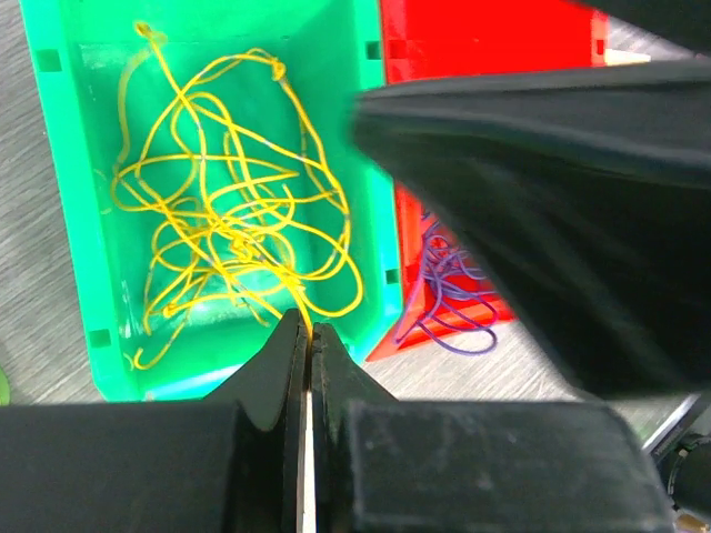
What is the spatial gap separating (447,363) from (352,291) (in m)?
0.128

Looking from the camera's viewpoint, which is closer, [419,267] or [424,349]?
[419,267]

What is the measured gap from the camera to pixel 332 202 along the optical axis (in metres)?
0.221

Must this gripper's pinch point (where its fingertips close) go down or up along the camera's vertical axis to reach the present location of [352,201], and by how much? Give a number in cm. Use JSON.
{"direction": "up", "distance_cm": 4.7}

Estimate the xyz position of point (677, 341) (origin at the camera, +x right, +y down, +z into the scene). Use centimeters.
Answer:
(5.3, 1.2, 8.2)

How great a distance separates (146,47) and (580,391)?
0.220 m

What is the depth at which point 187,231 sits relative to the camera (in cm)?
23.1

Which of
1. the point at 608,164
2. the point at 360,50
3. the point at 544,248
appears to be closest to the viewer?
the point at 608,164

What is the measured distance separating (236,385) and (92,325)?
9.5cm

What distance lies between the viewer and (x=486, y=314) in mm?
273

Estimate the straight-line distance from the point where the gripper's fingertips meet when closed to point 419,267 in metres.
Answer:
0.072

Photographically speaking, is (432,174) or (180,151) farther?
(180,151)

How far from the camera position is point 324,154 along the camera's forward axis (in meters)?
0.221

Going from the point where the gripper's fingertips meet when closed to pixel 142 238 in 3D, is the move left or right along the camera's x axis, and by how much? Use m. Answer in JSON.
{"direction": "left", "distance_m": 0.088}

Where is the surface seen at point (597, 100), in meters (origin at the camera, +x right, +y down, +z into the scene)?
(0.034, -0.024, 0.071)

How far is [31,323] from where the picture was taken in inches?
8.32

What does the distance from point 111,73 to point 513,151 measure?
200 mm

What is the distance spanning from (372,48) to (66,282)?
172 millimetres

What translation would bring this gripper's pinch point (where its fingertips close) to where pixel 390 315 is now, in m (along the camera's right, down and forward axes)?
(0.029, 0.002, 0.054)

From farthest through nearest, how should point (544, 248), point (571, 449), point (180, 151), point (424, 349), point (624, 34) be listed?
point (624, 34)
point (424, 349)
point (180, 151)
point (544, 248)
point (571, 449)

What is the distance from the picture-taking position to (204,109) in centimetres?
22.5

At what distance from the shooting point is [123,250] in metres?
0.218

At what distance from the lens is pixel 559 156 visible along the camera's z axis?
2.84 inches

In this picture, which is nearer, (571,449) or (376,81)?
(571,449)

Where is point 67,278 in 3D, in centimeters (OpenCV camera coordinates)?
(-13.6, 0.5, 21.5)

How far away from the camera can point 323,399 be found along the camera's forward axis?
0.080 meters

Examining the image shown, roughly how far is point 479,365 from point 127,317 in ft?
0.748
